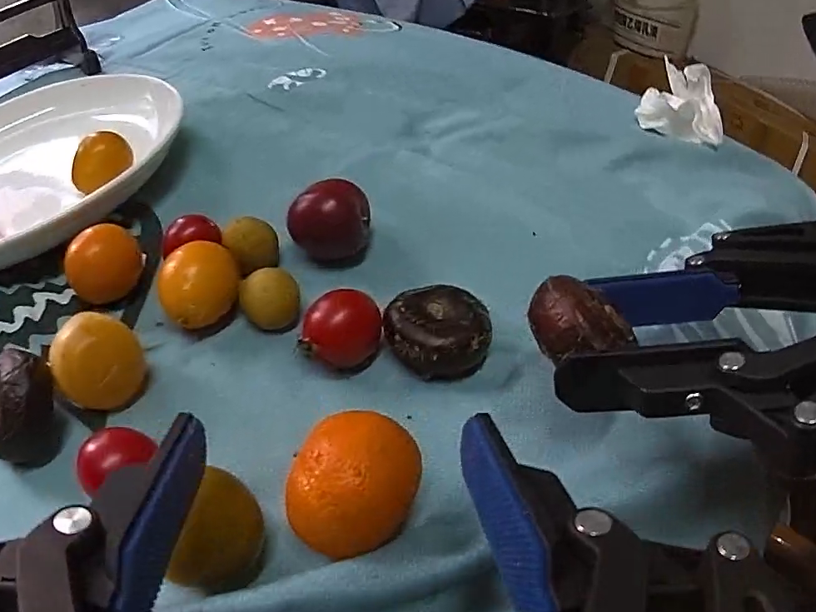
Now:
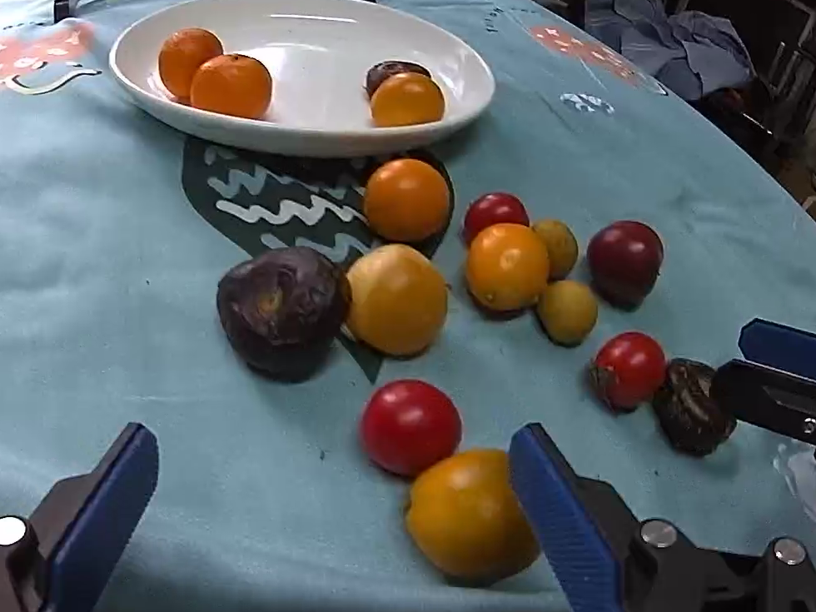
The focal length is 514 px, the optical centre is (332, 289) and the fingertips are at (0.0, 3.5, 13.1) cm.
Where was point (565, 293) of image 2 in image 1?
[253, 284]
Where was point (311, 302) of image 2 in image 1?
[14, 395]
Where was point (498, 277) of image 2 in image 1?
[181, 299]
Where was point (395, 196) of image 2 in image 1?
[85, 265]
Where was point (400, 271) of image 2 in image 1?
[80, 337]
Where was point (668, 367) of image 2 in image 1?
[386, 308]
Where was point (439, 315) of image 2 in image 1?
[133, 358]
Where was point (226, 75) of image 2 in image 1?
out of view
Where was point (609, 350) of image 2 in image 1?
[310, 320]
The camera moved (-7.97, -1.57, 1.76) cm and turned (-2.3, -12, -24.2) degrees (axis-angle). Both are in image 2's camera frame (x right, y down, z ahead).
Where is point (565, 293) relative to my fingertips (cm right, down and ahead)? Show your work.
Match in image 1: (253, 284)
Lens distortion: too large to triangulate
Depth by eye ≈ 19.5 cm
Right of the camera ≈ 9.6 cm
Down from the camera ≈ 0.2 cm
From the fingertips = (right, down, depth) - fingertips = (9.6, 0.2, 19.5) - (0.0, 3.5, 13.1) = (9.6, -3.3, 6.4) cm
Would closing now pinch that exact spot? no
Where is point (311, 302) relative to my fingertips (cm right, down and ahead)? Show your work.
Match in image 1: (14, 395)
Lens distortion: too large to triangulate
Depth by eye ≈ 16.4 cm
Right of the camera = (x - centre x) × depth / focal length = (311 - 332) × 16.4 / 514 = -0.7 cm
Down from the camera = (y - centre y) × depth / focal length = (302 - 289) × 16.4 / 514 = 0.4 cm
From the fingertips = (right, down, depth) - fingertips = (-0.7, 0.4, 16.4) - (0.0, 3.5, 13.1) = (-0.7, -3.1, 3.3) cm
Would closing now pinch that exact spot? no
